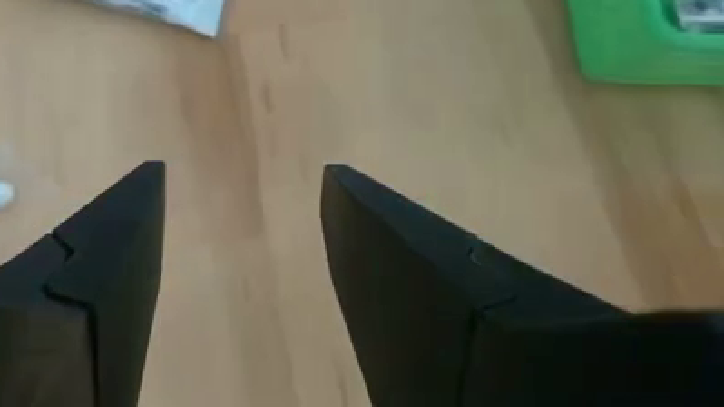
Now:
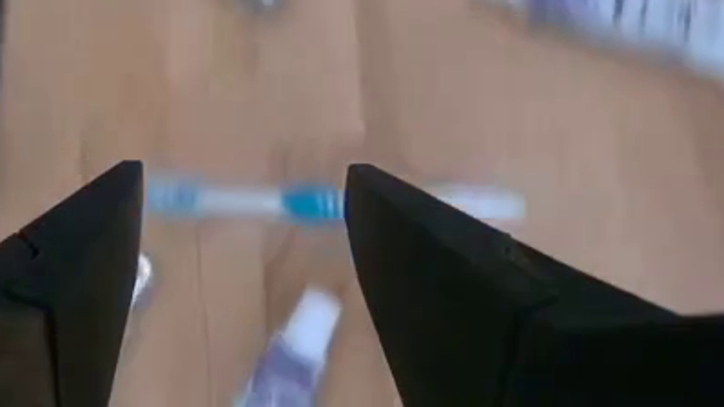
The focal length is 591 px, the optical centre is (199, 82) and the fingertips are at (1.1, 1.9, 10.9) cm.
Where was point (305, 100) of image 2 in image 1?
out of view
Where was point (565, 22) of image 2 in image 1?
out of view
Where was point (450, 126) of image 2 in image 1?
out of view
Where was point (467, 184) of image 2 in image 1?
out of view
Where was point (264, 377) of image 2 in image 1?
out of view
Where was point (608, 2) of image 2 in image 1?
out of view
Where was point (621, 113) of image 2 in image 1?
[112, 77]
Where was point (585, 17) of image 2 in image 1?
out of view
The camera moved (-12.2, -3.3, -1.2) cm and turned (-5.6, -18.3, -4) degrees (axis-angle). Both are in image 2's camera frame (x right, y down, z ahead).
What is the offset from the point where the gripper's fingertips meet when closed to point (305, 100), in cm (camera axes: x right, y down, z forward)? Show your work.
Same point in image 1: out of view, so can't triangulate
Estimated depth ≈ 26.2 cm
Right of the camera = (x - centre x) * depth / focal length = (305 - 199) * 26.2 / 591 = 4.7 cm
Down from the camera = (y - centre y) * depth / focal length = (100 - 82) * 26.2 / 591 = 0.8 cm
From the fingertips = (right, down, depth) - fingertips = (4.7, 0.8, 26.2) - (1.1, 1.9, 10.9) = (3.6, -1.1, 15.3) cm
Between the fingers? no
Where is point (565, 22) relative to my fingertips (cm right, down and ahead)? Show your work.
Same point in image 1: out of view, so can't triangulate
Estimated depth ≈ 22.9 cm
Right of the camera = (x - centre x) * depth / focal length = (565 - 199) * 22.9 / 591 = 14.2 cm
Down from the camera = (y - centre y) * depth / focal length = (22 - 82) * 22.9 / 591 = -2.3 cm
From the fingertips = (right, down, depth) - fingertips = (14.2, -2.3, 22.9) - (1.1, 1.9, 10.9) = (13.1, -4.2, 12.0) cm
Between the fingers? no
